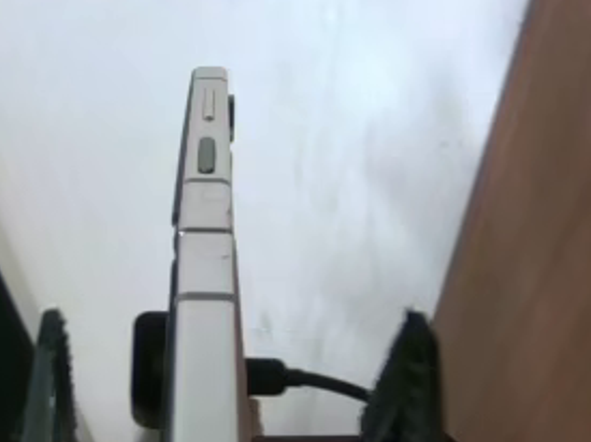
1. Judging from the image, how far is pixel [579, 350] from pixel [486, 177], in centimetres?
Close to 15.0cm.
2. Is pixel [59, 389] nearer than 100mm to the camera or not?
no
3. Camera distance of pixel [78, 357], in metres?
Around 0.617m.
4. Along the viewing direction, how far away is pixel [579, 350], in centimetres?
That's 47.6cm.
